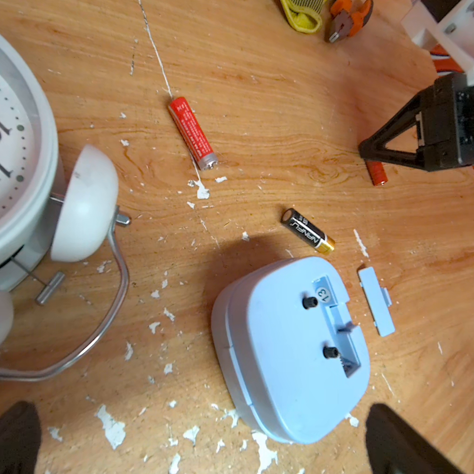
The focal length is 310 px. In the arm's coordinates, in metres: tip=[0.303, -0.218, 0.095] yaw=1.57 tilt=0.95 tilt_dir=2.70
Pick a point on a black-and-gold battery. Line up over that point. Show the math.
Black-and-gold battery: at (293, 219)
Going straight down, the gripper lands at: (129, 399)
Gap right in the image ≈ 0.113 m
Gap up in the image ≈ 0.114 m
Image right, in the arm's axes = (cos(yaw), sin(yaw)) = (cos(1.57), sin(1.57)) = (0.001, 1.000)
Image up, in the arm's axes = (-sin(yaw), cos(yaw)) = (-1.000, 0.001)
Move = gap right · image right + gap up · image up = 0.113 · (0.001, 1.000) + 0.114 · (-1.000, 0.001) = (-0.114, 0.113) m
Goal = tip + move = (0.303, -0.218) + (-0.114, 0.113) = (0.189, -0.105) m
Length of the move = √((-0.114)² + 0.113²) = 0.161 m
Lined up to begin with (within 0.02 m)? 0.161 ≥ 0.02, so no
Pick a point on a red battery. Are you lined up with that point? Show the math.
Red battery: at (181, 112)
Going straight down, the gripper lands at: (129, 399)
Gap right in the image ≈ 0.016 m
Gap up in the image ≈ 0.165 m
Image right, in the arm's axes = (cos(yaw), sin(yaw)) = (cos(1.57), sin(1.57)) = (0.001, 1.000)
Image up, in the arm's axes = (-sin(yaw), cos(yaw)) = (-1.000, 0.001)
Move = gap right · image right + gap up · image up = 0.016 · (0.001, 1.000) + 0.165 · (-1.000, 0.001) = (-0.165, 0.016) m
Goal = tip + move = (0.303, -0.218) + (-0.165, 0.016) = (0.138, -0.202) m
Length of the move = √((-0.165)² + 0.016²) = 0.166 m
Lined up (within 0.02 m)? 0.166 ≥ 0.02, so no
